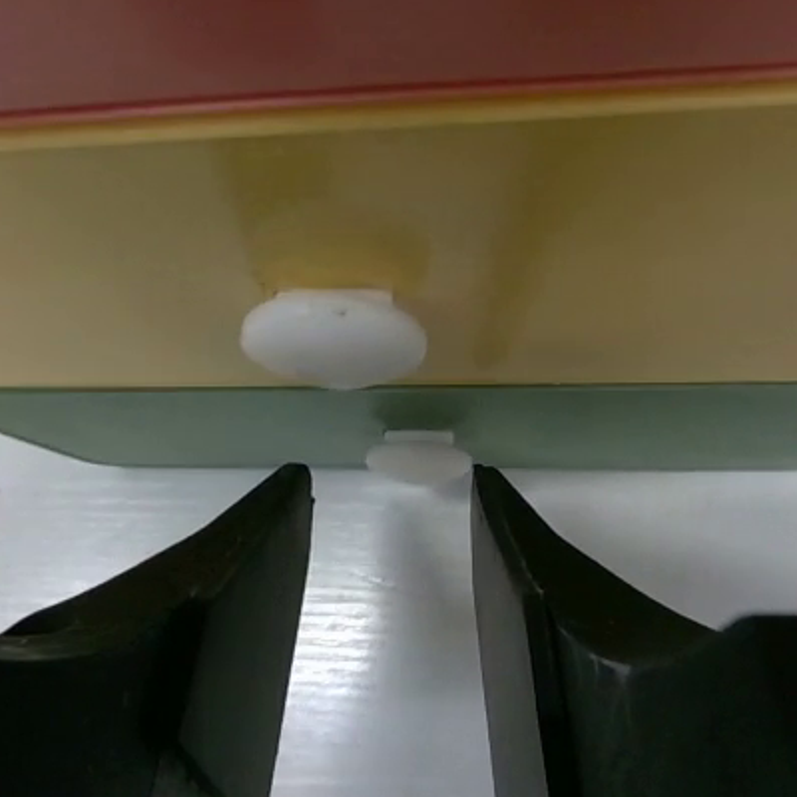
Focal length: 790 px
What's the spacing between the jaw tips and the small white round knob at (323, 337)? Use a full sentence.
Answer:
From the end effector fingertips to the small white round knob at (323, 337) it is 0.065 m.
